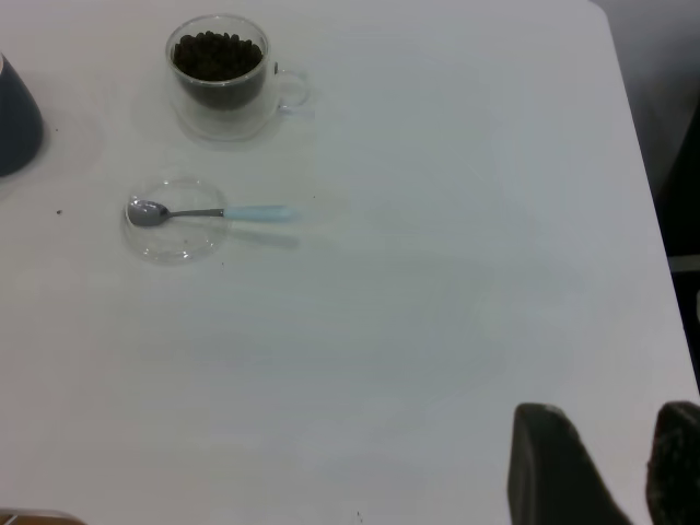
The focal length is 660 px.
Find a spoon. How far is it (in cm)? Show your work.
Position in the image: (144, 213)
Edges: (127, 213), (293, 213)
Size in the image = 293 - 127 = 166 px
Physical size: about 13.7 cm
Depth = focal length * physical size / size in the image = 660 * 13.7 / 166 = 54.5 cm
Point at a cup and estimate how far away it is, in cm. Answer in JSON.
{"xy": [226, 109], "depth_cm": 58.5}
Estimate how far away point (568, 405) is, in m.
0.49
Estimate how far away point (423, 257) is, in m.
0.55
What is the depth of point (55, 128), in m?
0.61
